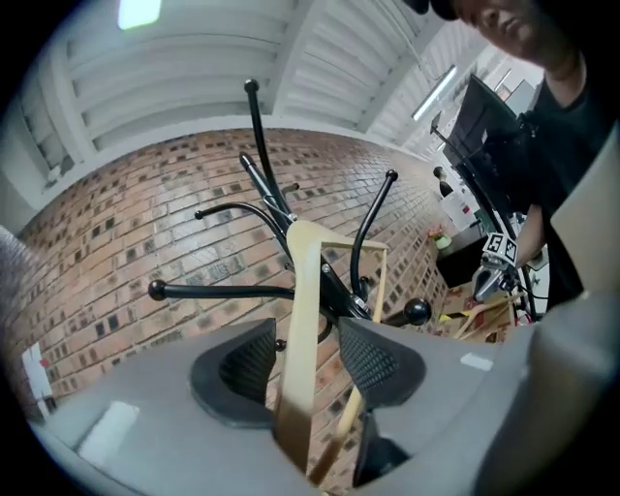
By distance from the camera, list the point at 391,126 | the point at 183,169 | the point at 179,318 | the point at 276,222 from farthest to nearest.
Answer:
the point at 391,126
the point at 183,169
the point at 179,318
the point at 276,222

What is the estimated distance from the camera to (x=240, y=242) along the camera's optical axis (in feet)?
1.494

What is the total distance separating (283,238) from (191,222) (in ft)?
1.317

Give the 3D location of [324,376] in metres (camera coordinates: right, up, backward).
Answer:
(0.048, -0.390, -0.354)

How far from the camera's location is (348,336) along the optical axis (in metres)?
0.097

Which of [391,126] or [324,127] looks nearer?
[324,127]

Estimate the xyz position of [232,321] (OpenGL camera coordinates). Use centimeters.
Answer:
(-20.7, -20.2, -34.7)

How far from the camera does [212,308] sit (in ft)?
1.122

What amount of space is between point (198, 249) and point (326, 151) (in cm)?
103.1

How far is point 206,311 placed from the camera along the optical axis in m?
0.332

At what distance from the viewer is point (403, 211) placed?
98.8 cm

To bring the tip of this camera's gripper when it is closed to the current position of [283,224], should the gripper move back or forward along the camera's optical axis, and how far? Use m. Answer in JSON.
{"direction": "forward", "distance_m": 0.128}

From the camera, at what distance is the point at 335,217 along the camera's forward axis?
66.7 centimetres

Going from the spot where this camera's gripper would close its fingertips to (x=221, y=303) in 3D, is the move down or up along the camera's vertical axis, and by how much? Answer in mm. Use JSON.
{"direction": "down", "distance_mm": 104}

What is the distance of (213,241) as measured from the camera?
42.2cm

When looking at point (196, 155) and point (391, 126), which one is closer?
point (196, 155)

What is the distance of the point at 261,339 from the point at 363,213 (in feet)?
2.625

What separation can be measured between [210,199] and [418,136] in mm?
5081

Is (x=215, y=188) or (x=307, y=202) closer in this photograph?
(x=215, y=188)

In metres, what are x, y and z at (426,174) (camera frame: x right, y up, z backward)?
(2.428, 1.488, -2.330)

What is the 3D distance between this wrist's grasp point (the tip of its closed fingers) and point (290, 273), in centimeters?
36.8

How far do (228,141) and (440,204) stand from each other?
8.584 ft

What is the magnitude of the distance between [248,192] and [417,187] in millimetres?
1920

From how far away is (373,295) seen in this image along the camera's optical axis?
0.542m

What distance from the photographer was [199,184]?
19.05 inches

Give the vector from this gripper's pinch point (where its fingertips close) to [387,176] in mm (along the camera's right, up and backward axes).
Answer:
(129, 175, -110)

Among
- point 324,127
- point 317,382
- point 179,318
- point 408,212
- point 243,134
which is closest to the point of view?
point 179,318
